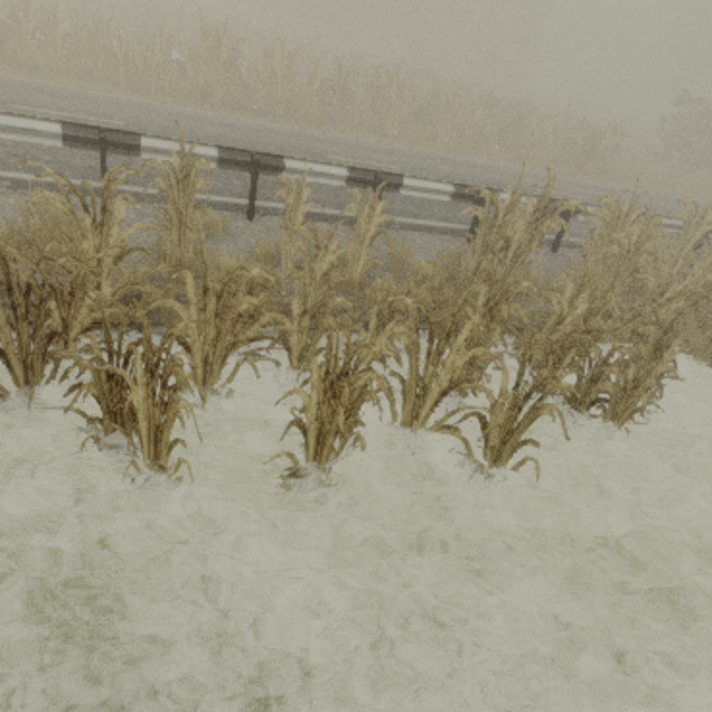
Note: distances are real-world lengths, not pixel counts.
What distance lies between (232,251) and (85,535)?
478cm

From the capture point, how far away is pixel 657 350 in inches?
296

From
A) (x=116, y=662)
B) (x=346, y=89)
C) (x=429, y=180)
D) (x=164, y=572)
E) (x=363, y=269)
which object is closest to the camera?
(x=116, y=662)

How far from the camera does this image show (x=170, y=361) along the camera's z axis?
471 cm

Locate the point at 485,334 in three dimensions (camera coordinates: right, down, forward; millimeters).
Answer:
(1481, -194, 7073)

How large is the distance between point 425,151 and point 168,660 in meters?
17.2

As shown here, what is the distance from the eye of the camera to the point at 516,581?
5.13m

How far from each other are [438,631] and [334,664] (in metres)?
0.90

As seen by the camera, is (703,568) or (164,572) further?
(703,568)

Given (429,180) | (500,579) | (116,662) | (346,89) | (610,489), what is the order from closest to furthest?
(116,662) < (500,579) < (610,489) < (429,180) < (346,89)

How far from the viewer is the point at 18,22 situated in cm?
1775

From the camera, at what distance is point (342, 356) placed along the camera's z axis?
7561mm

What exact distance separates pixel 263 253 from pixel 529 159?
17976mm

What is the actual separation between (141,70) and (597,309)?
655 inches

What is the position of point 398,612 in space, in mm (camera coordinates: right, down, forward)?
(336, 2025, 4576)

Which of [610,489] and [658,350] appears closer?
[610,489]

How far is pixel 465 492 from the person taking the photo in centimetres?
617

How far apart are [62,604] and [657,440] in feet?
23.9

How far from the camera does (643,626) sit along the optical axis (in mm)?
4932

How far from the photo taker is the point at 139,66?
19.3 m

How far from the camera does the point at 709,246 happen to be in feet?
37.0

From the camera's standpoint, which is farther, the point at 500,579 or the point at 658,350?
the point at 658,350
